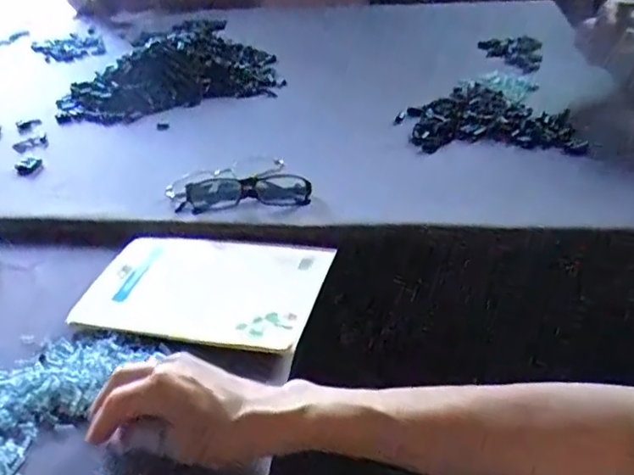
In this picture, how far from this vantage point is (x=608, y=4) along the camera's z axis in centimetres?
80.3

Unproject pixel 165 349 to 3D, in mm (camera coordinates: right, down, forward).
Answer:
(-124, 92, 490)

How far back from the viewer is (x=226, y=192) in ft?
2.13

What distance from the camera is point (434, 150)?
29.41 inches

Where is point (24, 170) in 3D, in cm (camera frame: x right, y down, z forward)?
(-38.2, -8.8, 78.0)

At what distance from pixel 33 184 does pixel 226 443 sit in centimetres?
52.9

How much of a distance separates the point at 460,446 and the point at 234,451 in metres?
0.14

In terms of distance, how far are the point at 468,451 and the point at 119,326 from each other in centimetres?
30.9

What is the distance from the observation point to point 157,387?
367mm

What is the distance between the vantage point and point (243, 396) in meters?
0.38

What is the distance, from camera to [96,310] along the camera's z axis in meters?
0.53

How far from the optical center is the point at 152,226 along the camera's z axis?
0.65m

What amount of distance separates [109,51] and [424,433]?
1097 millimetres

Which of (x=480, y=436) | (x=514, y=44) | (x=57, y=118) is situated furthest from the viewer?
(x=514, y=44)

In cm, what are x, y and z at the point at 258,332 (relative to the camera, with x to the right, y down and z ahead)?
(-4.7, 7.7, 48.8)

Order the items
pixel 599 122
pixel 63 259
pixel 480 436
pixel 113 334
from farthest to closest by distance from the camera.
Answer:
pixel 599 122
pixel 63 259
pixel 113 334
pixel 480 436

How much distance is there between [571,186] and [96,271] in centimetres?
56.2

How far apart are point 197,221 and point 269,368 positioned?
217 millimetres

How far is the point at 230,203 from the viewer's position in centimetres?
64.7

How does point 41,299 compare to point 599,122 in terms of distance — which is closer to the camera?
point 41,299

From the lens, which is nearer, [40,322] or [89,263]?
[40,322]

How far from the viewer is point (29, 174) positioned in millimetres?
776
